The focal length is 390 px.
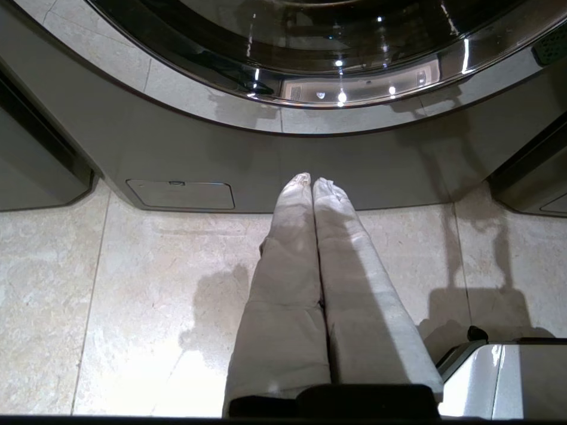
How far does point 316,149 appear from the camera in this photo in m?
0.527

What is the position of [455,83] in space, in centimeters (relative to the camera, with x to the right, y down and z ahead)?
(18.1, -13.6, 41.1)

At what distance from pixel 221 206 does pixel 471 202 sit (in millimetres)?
491

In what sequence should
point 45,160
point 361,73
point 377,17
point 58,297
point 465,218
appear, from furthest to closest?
1. point 465,218
2. point 58,297
3. point 45,160
4. point 361,73
5. point 377,17

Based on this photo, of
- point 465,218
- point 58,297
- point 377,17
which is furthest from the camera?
point 465,218

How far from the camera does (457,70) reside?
0.394 metres

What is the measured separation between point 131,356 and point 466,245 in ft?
2.089

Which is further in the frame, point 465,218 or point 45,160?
point 465,218

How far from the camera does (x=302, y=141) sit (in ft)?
1.649

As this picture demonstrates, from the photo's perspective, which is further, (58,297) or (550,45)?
(58,297)

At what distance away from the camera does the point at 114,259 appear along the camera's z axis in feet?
2.287

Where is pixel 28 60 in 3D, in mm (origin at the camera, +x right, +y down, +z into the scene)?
(-230, -137, 345)

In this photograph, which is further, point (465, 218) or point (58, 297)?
point (465, 218)

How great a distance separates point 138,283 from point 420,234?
530mm

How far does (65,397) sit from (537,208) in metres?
0.893

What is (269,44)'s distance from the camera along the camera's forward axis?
1.231ft

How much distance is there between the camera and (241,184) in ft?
2.031

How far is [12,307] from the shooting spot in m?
0.658

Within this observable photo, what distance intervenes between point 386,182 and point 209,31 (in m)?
0.394

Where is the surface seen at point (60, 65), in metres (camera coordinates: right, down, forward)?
(-0.205, -0.135, 0.353)

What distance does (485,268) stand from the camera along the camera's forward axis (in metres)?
0.728

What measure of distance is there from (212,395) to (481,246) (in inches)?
21.90

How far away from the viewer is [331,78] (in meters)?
0.402
